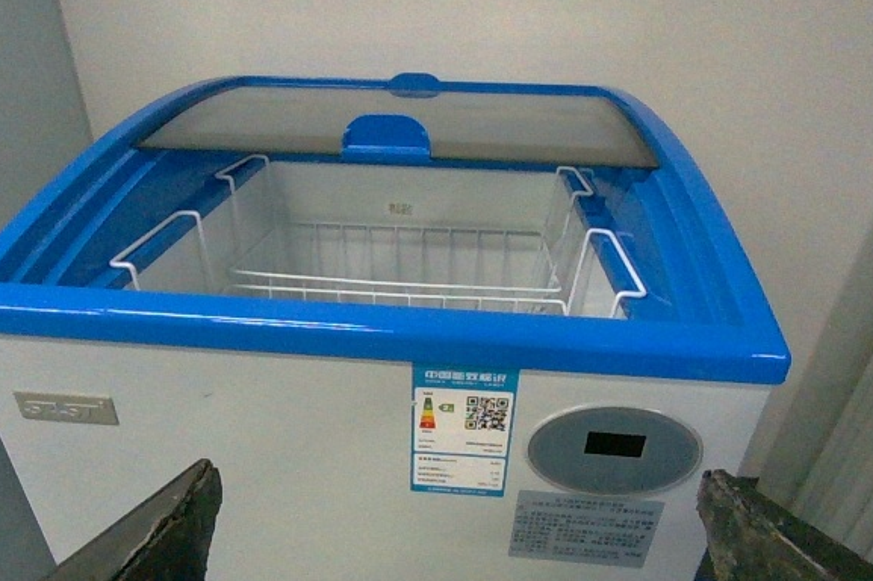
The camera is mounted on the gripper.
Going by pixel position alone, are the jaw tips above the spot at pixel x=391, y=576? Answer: yes
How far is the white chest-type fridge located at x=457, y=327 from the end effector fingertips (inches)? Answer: 10.1 inches
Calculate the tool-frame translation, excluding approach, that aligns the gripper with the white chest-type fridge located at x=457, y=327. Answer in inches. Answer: 0.9 inches right / 3.6 inches down
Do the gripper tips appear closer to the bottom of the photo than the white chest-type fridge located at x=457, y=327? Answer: yes
